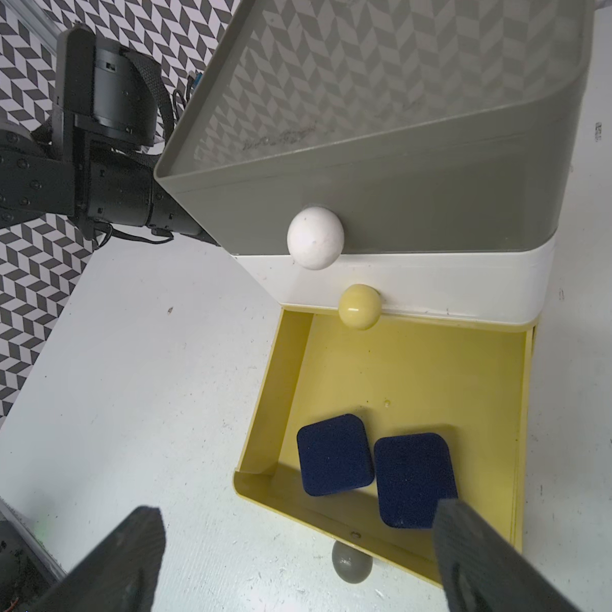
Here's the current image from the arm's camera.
gripper-frame up/down to the grey knob ... Down: 6 inches.
the grey knob lateral offset relative to the gripper ... Right: 2 inches.
the pulled-out yellow bottom drawer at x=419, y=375 left/right of gripper ... Right.
tool tip to the pulled-out yellow bottom drawer along axis ... 7 inches.
end effector approach distance the grey knob ... 3 inches.
